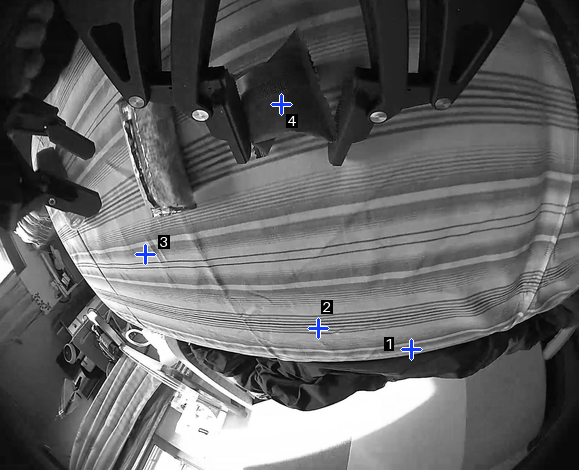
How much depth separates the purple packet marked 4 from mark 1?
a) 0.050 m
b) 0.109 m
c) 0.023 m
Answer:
b
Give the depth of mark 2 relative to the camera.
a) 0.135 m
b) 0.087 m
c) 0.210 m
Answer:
c
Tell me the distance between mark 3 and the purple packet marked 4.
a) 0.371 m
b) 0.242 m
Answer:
b
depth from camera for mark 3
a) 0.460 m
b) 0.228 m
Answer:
b
